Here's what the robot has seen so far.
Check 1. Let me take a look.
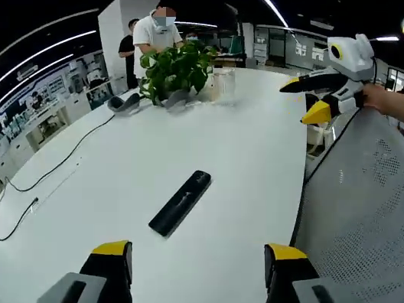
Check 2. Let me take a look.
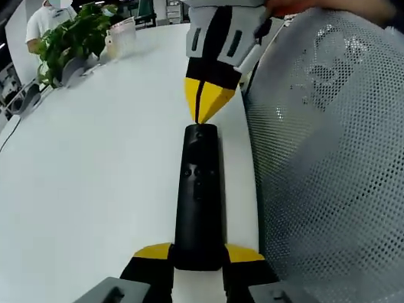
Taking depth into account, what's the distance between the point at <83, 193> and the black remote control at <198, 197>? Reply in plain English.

My estimate is 5.4 inches.

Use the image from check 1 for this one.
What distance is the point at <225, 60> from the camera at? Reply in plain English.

I'd estimate 73.9 inches.

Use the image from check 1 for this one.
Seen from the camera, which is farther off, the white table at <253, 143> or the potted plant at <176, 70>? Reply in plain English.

The potted plant is more distant.

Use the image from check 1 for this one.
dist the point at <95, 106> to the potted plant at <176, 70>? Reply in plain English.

94.0 inches

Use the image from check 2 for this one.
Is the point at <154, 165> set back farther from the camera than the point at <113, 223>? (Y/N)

Y

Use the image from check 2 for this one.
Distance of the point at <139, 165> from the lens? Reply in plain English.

6.7 inches.

